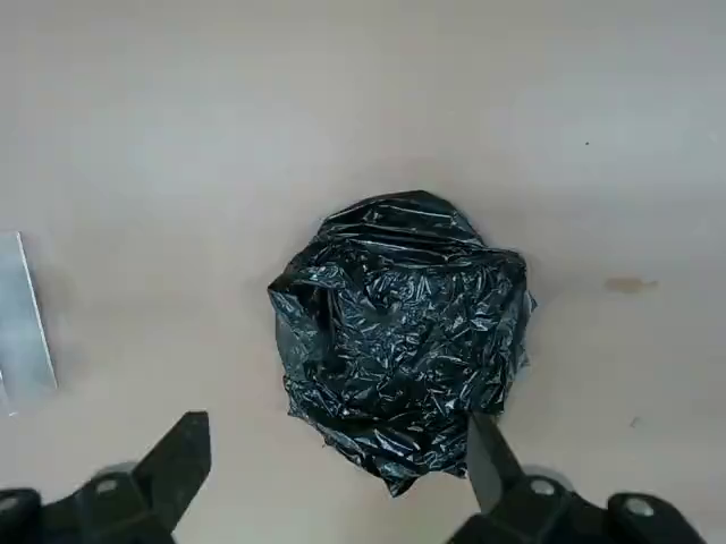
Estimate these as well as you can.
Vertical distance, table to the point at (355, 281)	0.031 m
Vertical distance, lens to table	0.577 m
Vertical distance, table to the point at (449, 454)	0.068 m
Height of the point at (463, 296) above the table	0.019 m
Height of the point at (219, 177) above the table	0.000 m
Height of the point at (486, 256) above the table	0.040 m
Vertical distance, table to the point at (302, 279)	0.055 m
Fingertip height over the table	0.437 m
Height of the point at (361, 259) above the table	0.034 m
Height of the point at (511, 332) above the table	0.047 m
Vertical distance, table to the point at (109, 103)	0.000 m
